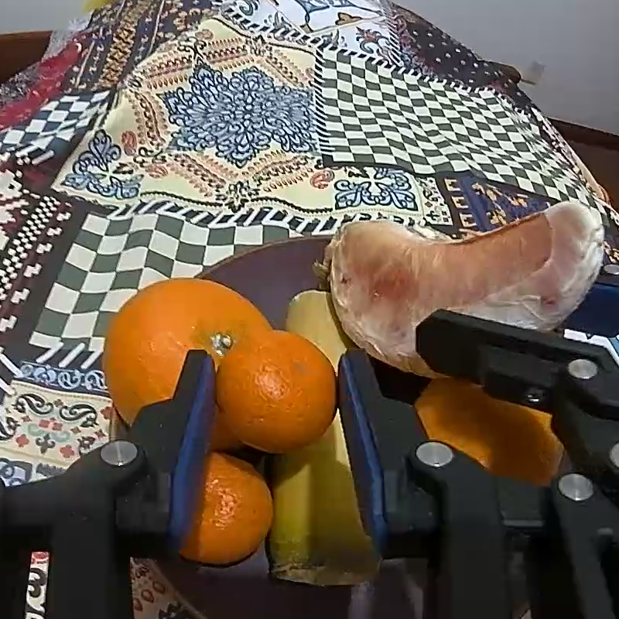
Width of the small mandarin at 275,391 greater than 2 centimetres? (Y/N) Y.
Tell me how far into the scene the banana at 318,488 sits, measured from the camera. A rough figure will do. Roughly 13 centimetres.
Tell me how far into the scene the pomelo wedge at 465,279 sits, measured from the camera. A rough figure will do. Estimated at 14 centimetres.
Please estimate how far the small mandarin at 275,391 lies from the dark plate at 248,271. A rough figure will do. Estimated: 10 centimetres.
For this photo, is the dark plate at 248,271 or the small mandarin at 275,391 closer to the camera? The small mandarin sits closer.
